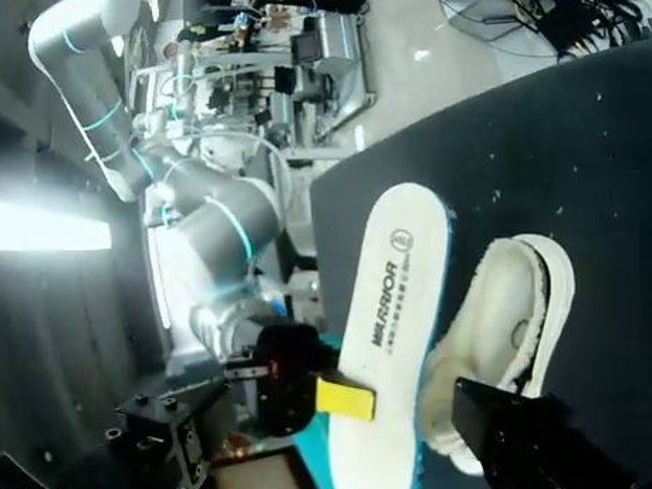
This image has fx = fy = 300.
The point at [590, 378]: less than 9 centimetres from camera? Nope
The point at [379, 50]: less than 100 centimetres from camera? Nope
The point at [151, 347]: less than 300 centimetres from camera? Nope
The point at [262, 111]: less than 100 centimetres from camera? Nope
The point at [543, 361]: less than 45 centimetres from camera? Yep
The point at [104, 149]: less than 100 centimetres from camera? Yep
